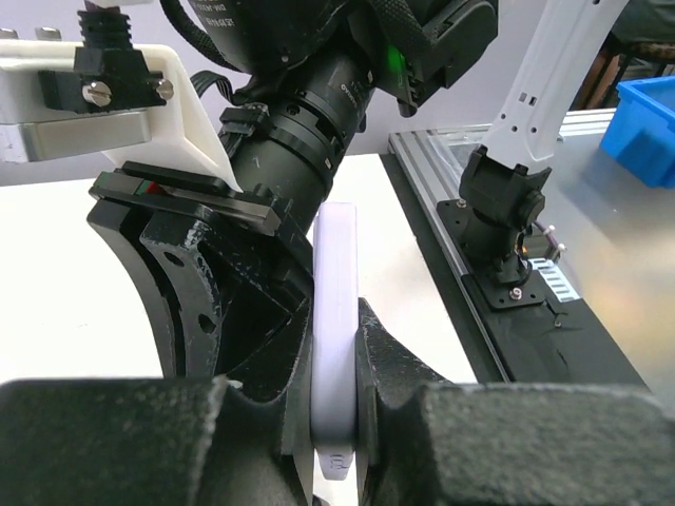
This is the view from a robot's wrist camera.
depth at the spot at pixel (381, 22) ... 0.192 meters.
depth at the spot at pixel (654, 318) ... 0.485 meters.
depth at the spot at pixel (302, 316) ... 0.122 meters.
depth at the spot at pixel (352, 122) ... 0.202 meters.
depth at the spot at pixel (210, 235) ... 0.138 meters.
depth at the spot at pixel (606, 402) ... 0.033 meters.
